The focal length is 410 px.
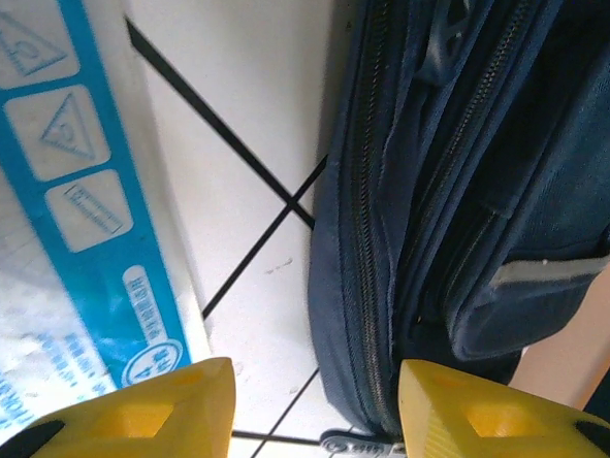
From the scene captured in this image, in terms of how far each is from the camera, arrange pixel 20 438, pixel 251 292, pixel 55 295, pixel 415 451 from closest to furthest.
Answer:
pixel 20 438 → pixel 415 451 → pixel 55 295 → pixel 251 292

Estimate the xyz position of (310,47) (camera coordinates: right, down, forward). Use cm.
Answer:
(0.2, -5.8, 13.1)

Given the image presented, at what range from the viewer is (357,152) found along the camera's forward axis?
13.0 cm

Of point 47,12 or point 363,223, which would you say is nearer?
point 47,12

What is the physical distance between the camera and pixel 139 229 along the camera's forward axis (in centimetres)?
11.4

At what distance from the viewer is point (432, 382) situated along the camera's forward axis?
0.252 ft

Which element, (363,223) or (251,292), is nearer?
(363,223)

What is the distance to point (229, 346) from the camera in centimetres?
16.8

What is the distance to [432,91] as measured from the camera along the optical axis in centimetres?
12.5

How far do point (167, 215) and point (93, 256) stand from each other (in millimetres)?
23

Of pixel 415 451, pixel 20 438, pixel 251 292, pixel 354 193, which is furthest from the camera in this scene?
pixel 251 292

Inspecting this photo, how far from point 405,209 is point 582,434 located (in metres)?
0.08

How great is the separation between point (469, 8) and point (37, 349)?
0.490ft

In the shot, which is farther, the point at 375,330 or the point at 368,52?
the point at 375,330

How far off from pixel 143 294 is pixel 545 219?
0.16m

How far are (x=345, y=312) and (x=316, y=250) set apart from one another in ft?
0.09

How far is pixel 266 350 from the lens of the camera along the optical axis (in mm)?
187

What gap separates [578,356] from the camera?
0.71 metres

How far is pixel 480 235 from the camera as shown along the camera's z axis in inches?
5.85

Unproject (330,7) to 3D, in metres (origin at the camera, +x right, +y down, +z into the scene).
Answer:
(0.008, -0.070, 0.129)

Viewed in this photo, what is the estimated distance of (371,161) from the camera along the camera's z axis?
0.420ft

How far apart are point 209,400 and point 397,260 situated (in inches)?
3.55

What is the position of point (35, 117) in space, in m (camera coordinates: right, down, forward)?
(-0.058, -0.024, 0.087)
